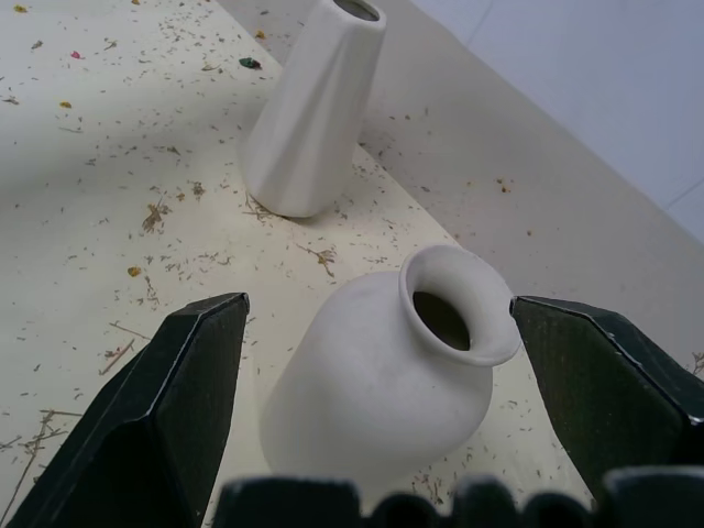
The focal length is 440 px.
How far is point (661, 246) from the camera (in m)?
0.521
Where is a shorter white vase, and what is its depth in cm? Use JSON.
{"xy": [382, 389], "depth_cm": 13.8}
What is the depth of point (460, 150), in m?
0.476
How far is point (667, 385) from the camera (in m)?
0.062
